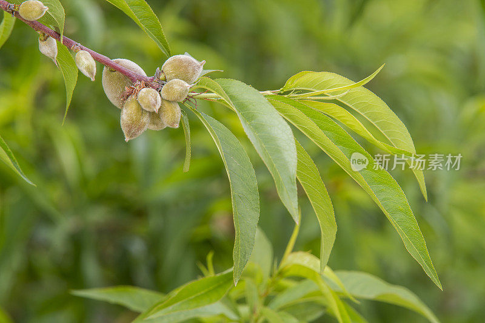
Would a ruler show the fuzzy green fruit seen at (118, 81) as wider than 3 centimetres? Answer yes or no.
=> no
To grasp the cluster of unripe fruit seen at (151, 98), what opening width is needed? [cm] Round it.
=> Maybe 4 centimetres.
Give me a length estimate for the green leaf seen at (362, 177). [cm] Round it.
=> It's 12 centimetres long.
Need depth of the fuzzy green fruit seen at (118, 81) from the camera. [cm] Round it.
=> Somewhere near 35 centimetres.
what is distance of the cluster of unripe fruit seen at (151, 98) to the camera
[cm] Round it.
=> Its depth is about 33 centimetres.
